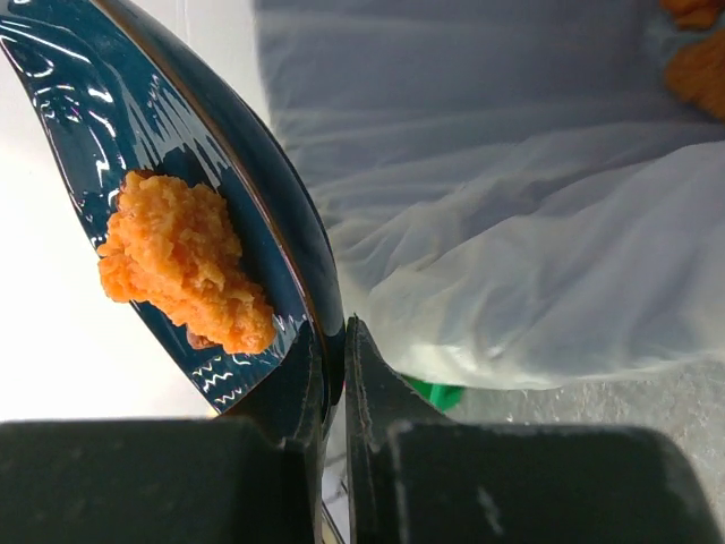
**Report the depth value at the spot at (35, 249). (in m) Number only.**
0.492

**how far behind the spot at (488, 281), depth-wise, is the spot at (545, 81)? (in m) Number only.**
0.148

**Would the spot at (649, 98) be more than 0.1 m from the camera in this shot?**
yes

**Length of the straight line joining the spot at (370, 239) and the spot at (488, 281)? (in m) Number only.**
0.061

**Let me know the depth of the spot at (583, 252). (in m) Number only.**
0.144

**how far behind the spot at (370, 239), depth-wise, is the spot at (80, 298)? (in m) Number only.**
0.357

